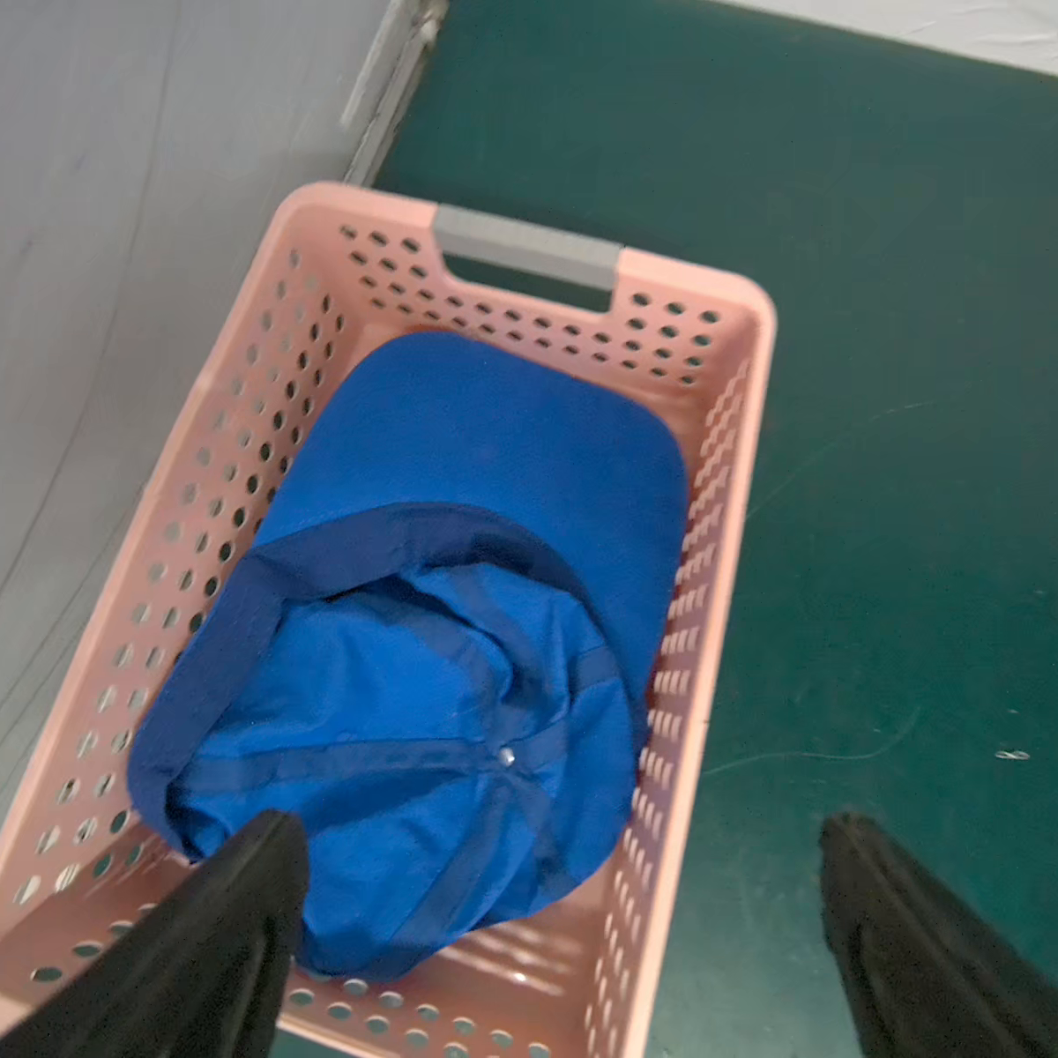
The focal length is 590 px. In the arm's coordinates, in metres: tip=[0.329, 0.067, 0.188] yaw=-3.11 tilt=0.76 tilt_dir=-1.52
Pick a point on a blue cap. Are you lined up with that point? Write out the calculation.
Blue cap: pixel (438, 642)
Where the gripper would land if lowered straight down: (567, 761)
Gap right in the picture ≈ -0.056 m
Gap up in the picture ≈ 0.044 m
Picture right, in the arm's axes = (cos(yaw), sin(yaw)) = (cos(-3.11), sin(-3.11)) = (-1.000, -0.032)
Picture up, in the arm's axes = (-sin(yaw), cos(yaw)) = (0.032, -1.000)
Move = gap right × picture right + gap up × picture up = -0.056 × (-1.000, -0.032) + 0.044 × (0.032, -1.000) = (0.057, -0.042) m
Target = tip + move = (0.329, 0.067) + (0.057, -0.042) = (0.386, 0.025) m
Length of the move = √(0.057² + (-0.042)²) = 0.071 m
Lined up (within 0.02 m)? 0.071 ≥ 0.02, so no
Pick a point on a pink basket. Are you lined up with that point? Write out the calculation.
Pink basket: pixel (731, 459)
Where the gripper would land if lowered straight down: (567, 761)
Gap right in the picture ≈ 0.062 m
Gap up in the picture ≈ 0.101 m
Picture right, in the arm's axes = (cos(yaw), sin(yaw)) = (cos(-3.11), sin(-3.11)) = (-1.000, -0.032)
Picture up, in the arm's axes = (-sin(yaw), cos(yaw)) = (0.032, -1.000)
Move = gap right × picture right + gap up × picture up = 0.062 × (-1.000, -0.032) + 0.101 × (0.032, -1.000) = (-0.059, -0.103) m
Target = tip + move = (0.329, 0.067) + (-0.059, -0.103) = (0.270, -0.036) m
Length of the move = √((-0.059)² + (-0.103)²) = 0.119 m
Lined up (within 0.02 m)? 0.119 ≥ 0.02, so no
